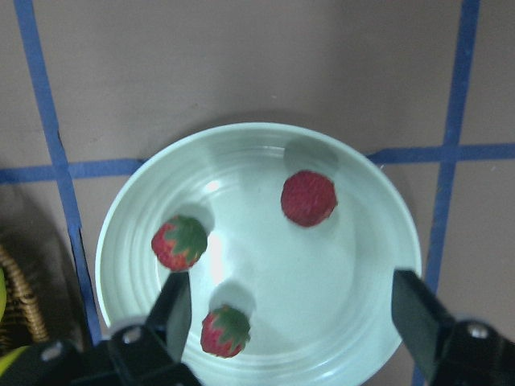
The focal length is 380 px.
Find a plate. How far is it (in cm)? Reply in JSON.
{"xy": [311, 287], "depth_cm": 25.0}
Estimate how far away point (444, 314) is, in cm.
11.2
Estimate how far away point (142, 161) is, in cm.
22.8
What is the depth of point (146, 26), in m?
0.204
